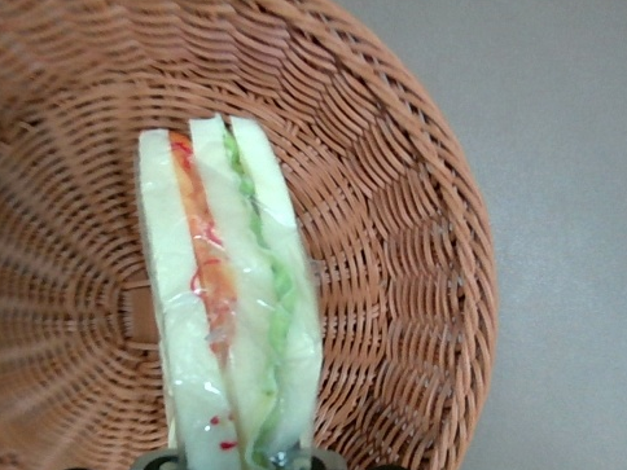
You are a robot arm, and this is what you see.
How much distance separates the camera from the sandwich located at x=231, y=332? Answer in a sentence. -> Its depth is about 10.9 cm.
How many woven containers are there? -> One
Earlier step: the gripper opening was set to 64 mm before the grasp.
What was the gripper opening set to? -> 64 mm
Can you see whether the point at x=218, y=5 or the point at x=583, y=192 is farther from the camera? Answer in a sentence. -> It would be the point at x=583, y=192.
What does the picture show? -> A sandwich in clear plastic wrap sits over a round brown wicker basket on a plain grey surface.
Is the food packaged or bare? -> Packaged
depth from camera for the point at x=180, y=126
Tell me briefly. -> Looks like 23.0 cm.
